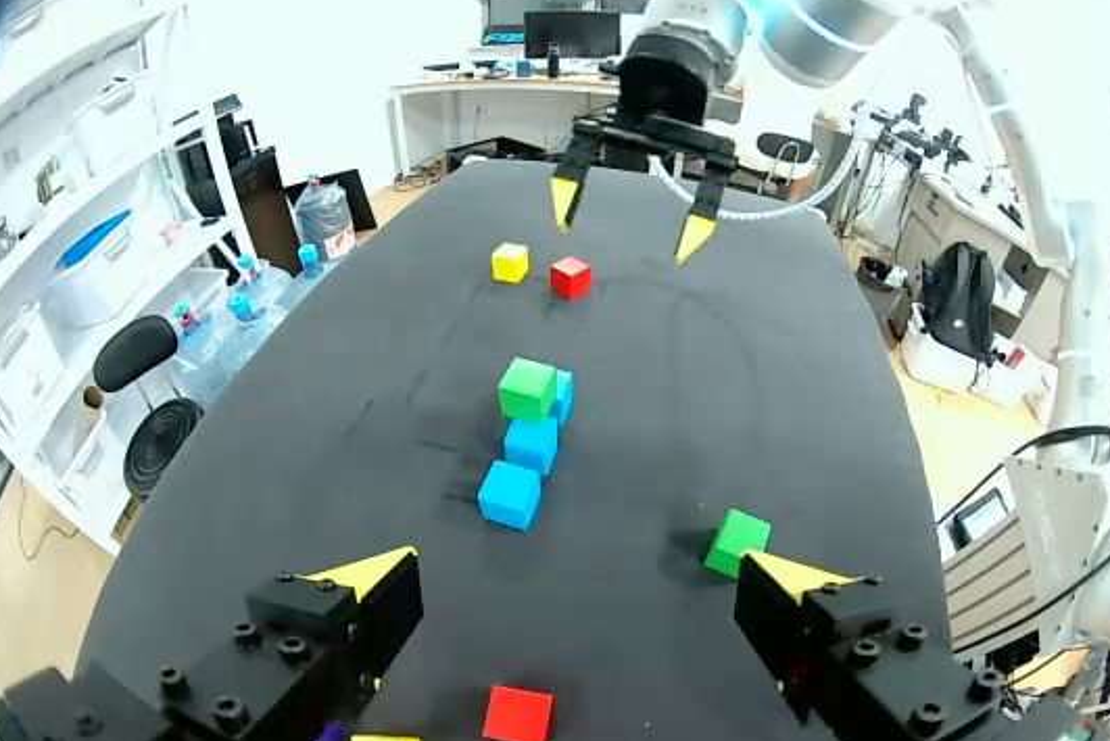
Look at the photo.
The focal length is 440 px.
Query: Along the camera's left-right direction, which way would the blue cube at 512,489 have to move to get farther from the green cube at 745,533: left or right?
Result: Left.
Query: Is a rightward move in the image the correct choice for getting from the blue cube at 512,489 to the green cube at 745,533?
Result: Yes.
